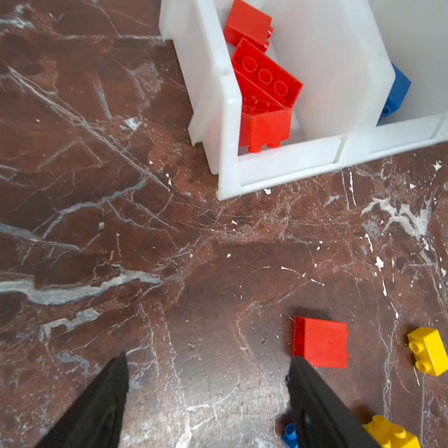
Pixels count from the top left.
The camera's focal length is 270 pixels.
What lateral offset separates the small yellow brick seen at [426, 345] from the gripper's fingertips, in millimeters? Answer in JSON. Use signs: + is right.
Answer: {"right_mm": 192}
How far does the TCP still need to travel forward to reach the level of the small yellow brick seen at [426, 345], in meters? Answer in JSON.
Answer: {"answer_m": 0.098}
